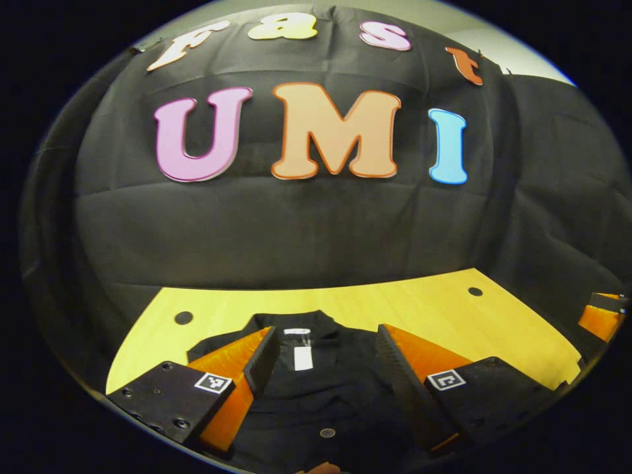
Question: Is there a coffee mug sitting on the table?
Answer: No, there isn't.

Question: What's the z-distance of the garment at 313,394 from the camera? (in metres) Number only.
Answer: 0.217

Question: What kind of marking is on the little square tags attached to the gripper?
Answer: Black-and-white square marker patterns

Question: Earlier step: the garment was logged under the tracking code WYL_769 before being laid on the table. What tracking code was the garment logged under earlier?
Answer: The garment was logged under the code WYL_769.

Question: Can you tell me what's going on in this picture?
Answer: A fisheye view shows a gripper with orange and black fingers over a dark garment on a yellow tabletop, with colorful letters on a black cloth backdrop behind it.

